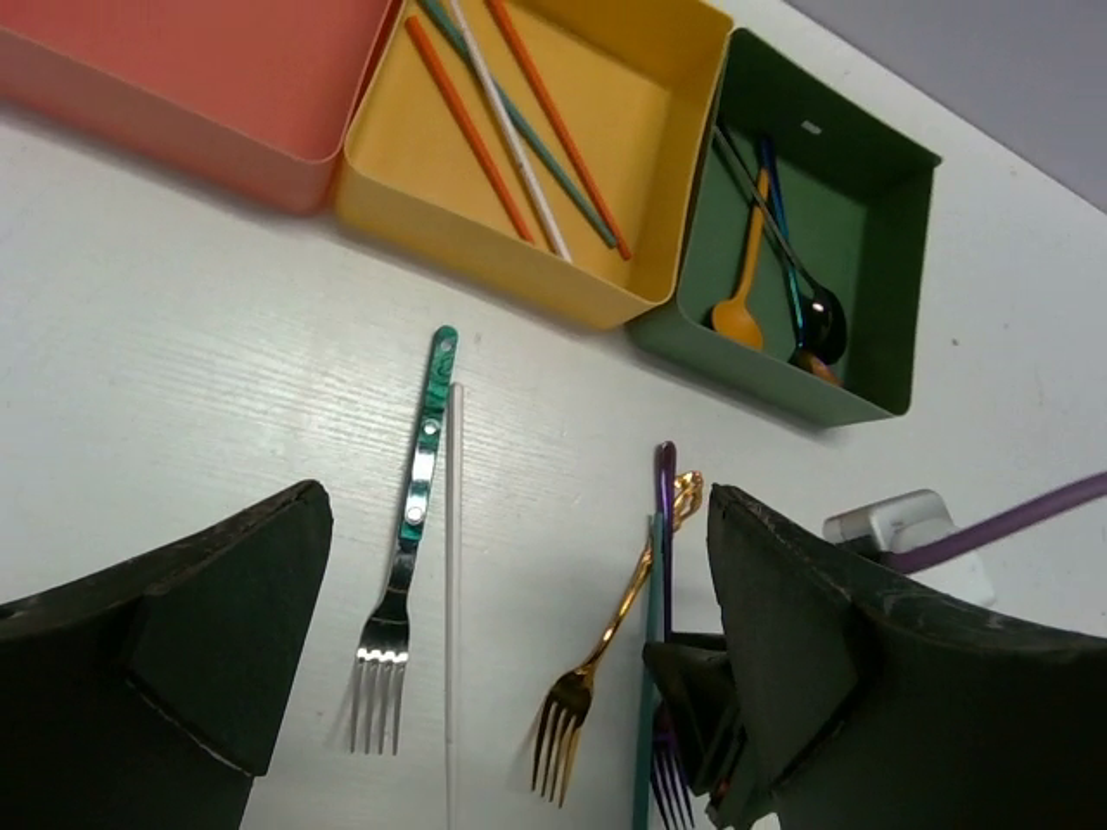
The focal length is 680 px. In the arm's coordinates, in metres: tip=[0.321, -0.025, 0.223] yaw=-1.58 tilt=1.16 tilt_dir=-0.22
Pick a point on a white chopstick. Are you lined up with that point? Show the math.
White chopstick: at (524, 168)
Spot straight below the gripper: (349, 541)
Gap right in the picture ≈ 0.085 m
Gap up in the picture ≈ 0.219 m
Picture right, in the arm's axes = (cos(yaw), sin(yaw)) = (cos(-1.58), sin(-1.58)) = (-0.009, -1.000)
Picture up, in the arm's axes = (-sin(yaw), cos(yaw)) = (1.000, -0.009)
Move = gap right · picture right + gap up · picture up = 0.085 · (-0.009, -1.000) + 0.219 · (1.000, -0.009) = (0.218, -0.087) m
Goal = tip + move = (0.321, -0.025) + (0.218, -0.087) = (0.539, -0.112) m
Length of the move = √(0.218² + (-0.087)²) = 0.235 m
Lined up (within 0.02 m)? 0.235 ≥ 0.02, so no
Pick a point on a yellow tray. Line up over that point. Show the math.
Yellow tray: at (632, 70)
Spot straight below the gripper: (349, 541)
Gap right in the picture ≈ 0.163 m
Gap up in the picture ≈ 0.316 m
Picture right, in the arm's axes = (cos(yaw), sin(yaw)) = (cos(-1.58), sin(-1.58)) = (-0.009, -1.000)
Picture up, in the arm's axes = (-sin(yaw), cos(yaw)) = (1.000, -0.009)
Move = gap right · picture right + gap up · picture up = 0.163 · (-0.009, -1.000) + 0.316 · (1.000, -0.009) = (0.315, -0.166) m
Goal = tip + move = (0.321, -0.025) + (0.315, -0.166) = (0.636, -0.191) m
Length of the move = √(0.315² + (-0.166)²) = 0.356 m
Lined up to begin with (within 0.02 m)? 0.356 ≥ 0.02, so no
